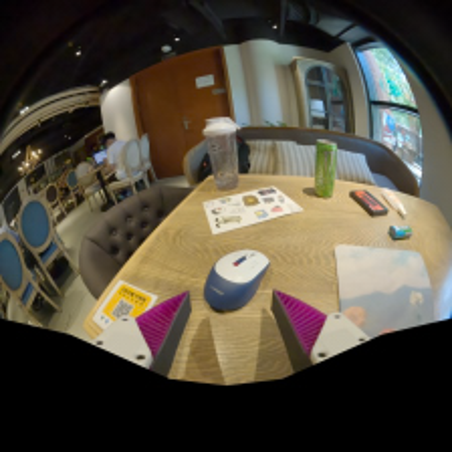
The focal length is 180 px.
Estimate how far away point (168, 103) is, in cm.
260.6
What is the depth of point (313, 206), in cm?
39.6
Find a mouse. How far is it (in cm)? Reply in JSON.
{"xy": [233, 281], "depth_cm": 21.9}
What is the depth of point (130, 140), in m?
2.081
